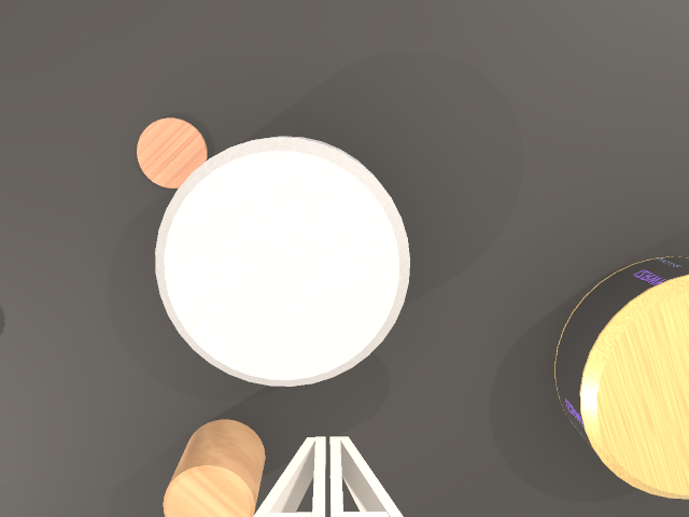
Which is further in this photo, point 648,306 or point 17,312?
point 17,312

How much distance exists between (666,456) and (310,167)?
0.16 metres

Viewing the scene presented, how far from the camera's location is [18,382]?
0.25 m

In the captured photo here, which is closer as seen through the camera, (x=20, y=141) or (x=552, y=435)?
(x=20, y=141)

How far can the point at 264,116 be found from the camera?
233mm

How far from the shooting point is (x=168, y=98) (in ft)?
0.76

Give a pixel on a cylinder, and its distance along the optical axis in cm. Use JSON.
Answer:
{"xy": [218, 473], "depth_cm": 22.0}

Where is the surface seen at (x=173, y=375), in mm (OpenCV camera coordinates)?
(-68, 46, 252)

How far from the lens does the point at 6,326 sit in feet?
0.81

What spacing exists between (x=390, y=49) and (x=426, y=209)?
0.06 meters

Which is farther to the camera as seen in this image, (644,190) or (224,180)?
(644,190)

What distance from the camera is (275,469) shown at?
0.26 meters

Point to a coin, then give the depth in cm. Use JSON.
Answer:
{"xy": [170, 152], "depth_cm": 23.3}

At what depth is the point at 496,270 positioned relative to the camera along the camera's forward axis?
24.6 cm

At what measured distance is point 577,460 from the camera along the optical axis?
0.26 m

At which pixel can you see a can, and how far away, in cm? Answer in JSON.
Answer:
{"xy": [282, 261], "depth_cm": 20.8}

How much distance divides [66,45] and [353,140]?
0.353ft

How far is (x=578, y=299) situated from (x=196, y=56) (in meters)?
0.17

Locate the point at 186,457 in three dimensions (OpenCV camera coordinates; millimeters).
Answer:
(-58, 72, 233)

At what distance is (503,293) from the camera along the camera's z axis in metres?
0.25
